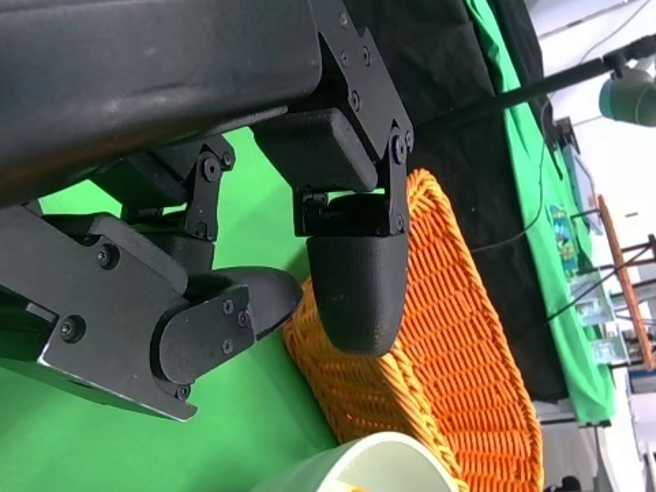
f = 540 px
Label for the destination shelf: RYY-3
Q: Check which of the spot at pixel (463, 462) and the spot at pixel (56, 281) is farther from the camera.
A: the spot at pixel (463, 462)
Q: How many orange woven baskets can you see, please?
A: Just one.
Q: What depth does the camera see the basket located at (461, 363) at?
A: 467mm
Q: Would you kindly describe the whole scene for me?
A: Black robotic fingers reach over a bright green surface, with orange wickerwork beside them and a pale, round-rimmed container at the bottom. Black and green material and a cluttered, brightly lit room can be seen in the background.
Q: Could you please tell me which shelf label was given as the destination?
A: RYY-3
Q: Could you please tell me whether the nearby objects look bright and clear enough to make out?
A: Yes, the nearby objects are well lit and reasonably clear.
